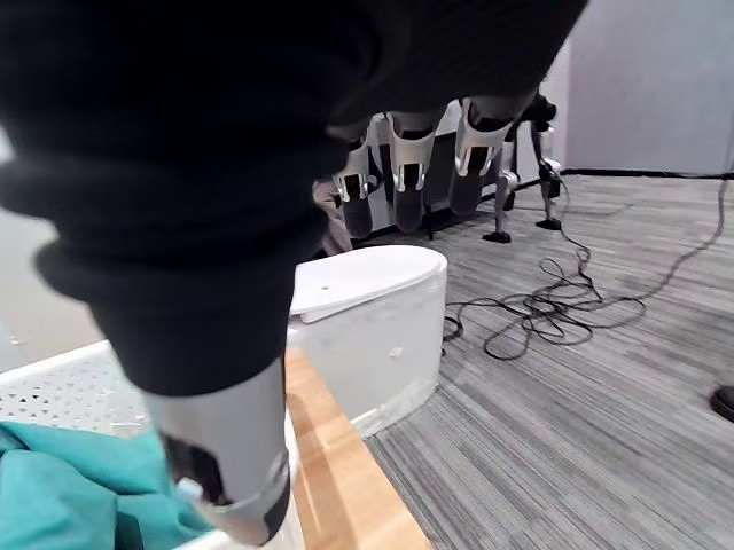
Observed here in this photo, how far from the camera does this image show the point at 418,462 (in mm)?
871

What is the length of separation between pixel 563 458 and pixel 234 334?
3.158ft

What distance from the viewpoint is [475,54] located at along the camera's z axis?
0.063 m

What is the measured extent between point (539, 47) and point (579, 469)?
943 millimetres

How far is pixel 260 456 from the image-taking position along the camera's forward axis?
82 mm

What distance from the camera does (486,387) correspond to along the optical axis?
106.0cm

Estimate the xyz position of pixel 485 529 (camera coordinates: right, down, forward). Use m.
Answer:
(0.264, 0.461, 0.704)

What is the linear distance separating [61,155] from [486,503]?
89.6 cm

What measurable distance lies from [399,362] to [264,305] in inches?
33.47

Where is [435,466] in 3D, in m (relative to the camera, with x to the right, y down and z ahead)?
(0.201, 0.410, 0.852)

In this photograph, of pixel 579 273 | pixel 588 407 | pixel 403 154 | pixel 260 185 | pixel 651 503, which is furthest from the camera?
pixel 579 273

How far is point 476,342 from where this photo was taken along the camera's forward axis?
1.275m

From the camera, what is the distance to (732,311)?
113.9 cm

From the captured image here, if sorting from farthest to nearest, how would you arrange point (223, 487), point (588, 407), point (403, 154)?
point (588, 407)
point (403, 154)
point (223, 487)

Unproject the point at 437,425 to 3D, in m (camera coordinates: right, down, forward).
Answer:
(0.233, 0.354, 0.962)

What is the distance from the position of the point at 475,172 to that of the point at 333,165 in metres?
0.126

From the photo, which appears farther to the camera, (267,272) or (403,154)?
(403,154)

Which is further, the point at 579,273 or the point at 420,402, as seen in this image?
the point at 579,273

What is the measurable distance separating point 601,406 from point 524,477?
0.312 metres

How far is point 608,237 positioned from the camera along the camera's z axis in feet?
5.984

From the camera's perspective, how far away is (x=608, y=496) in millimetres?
710

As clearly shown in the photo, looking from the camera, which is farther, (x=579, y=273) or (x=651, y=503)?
(x=579, y=273)

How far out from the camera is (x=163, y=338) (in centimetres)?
6.2
